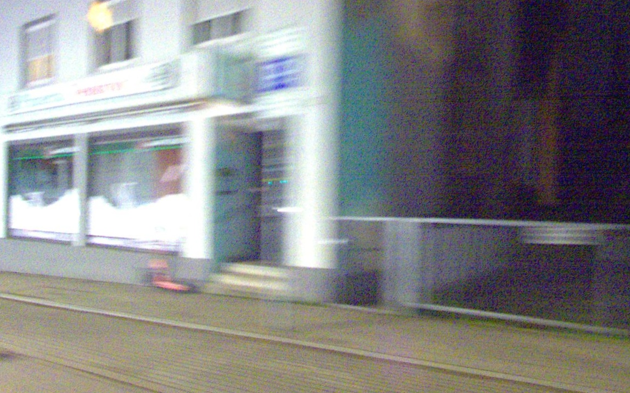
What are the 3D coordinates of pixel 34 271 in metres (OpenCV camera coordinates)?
(-7.05, 1.83, 13.18)

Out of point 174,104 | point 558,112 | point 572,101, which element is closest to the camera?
point 174,104

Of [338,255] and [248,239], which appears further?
[248,239]

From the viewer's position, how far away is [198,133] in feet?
33.9

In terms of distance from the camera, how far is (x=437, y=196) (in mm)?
13071

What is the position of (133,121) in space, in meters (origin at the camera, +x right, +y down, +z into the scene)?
(-3.80, -1.54, 11.31)

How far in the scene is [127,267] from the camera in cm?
1134

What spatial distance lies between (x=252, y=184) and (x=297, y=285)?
281 cm

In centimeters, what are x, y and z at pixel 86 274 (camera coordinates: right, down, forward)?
(-517, 173, 1206)

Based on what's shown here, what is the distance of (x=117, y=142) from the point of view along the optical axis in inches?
470

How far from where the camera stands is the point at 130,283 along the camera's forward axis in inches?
442

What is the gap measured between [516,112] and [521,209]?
3.46 metres

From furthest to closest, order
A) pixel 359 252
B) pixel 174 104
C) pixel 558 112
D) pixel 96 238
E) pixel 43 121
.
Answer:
pixel 558 112 > pixel 43 121 > pixel 96 238 > pixel 174 104 > pixel 359 252

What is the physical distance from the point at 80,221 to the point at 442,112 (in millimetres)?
8579

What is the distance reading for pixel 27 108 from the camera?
43.3ft

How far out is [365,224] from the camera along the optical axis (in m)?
10.0

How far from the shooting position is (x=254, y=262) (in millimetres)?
10957

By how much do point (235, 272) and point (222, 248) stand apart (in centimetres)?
52

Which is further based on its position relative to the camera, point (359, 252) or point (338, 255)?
point (359, 252)

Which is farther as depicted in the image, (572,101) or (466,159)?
(572,101)

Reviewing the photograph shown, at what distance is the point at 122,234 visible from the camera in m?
11.6

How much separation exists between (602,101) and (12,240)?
182 feet

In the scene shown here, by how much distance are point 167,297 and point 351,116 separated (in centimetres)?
446
